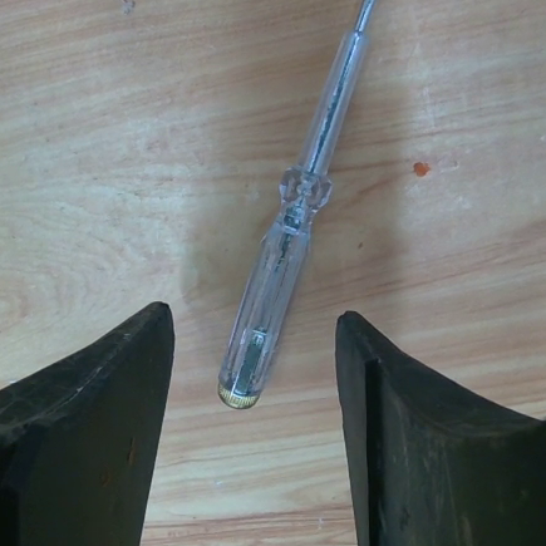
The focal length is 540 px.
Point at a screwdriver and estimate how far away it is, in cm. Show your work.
Location: (306, 181)
Opposite edges: (285, 172), (330, 187)
Size in the image = √((330 - 285)² + (187 - 172)²) = 47 px
True size ≈ 1.3 cm
Distance = focal length × true size / size in the image = 540 × 1.3 / 47 = 14.9 cm
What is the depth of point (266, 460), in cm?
18.4
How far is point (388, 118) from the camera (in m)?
0.138
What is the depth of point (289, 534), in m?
0.197
